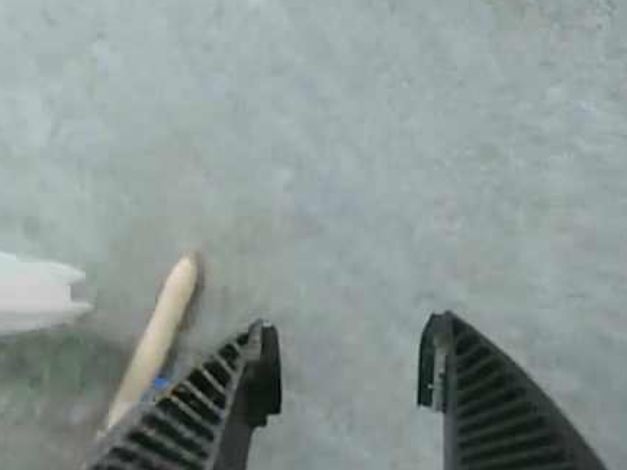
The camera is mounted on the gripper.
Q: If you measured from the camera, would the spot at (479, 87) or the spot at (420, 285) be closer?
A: the spot at (420, 285)
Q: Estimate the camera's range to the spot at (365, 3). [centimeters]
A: around 33.6 centimeters
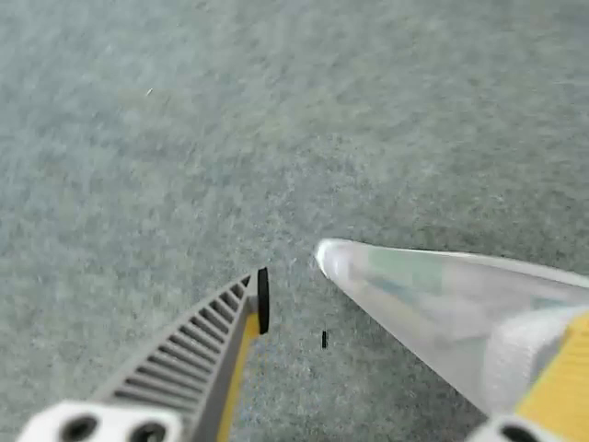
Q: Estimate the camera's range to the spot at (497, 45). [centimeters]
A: around 37.7 centimeters
